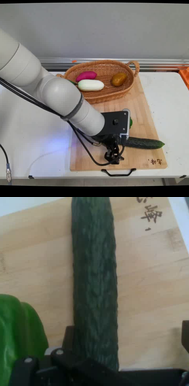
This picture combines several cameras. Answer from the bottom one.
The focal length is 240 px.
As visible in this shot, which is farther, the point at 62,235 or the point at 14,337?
the point at 62,235

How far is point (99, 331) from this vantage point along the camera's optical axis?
0.596 ft

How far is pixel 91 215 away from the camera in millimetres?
204

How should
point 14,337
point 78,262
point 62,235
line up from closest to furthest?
point 14,337
point 78,262
point 62,235

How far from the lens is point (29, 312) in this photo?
0.197 m

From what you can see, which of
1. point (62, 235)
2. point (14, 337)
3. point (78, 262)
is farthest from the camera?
point (62, 235)

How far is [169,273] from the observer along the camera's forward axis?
220 millimetres

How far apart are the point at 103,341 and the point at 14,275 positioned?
0.384 feet

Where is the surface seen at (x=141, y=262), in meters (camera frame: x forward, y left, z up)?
(0.225, -0.044, 0.027)

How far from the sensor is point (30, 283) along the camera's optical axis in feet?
0.765

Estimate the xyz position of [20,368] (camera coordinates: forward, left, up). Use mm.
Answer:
(110, 34, -36)

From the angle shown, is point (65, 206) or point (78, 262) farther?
point (65, 206)

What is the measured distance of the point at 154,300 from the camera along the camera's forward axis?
215 millimetres

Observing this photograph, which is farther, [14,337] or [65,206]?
[65,206]

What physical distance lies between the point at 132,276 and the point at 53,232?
0.305ft

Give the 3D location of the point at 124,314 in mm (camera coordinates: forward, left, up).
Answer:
(215, -27, -21)

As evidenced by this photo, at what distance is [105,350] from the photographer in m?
0.181

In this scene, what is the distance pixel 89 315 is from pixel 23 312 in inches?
2.07

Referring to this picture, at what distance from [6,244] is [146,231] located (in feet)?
0.471

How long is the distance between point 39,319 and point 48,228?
9.8 cm

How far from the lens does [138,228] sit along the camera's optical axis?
0.235 m

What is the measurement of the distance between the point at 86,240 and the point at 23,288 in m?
0.082

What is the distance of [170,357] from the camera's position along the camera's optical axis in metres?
0.201
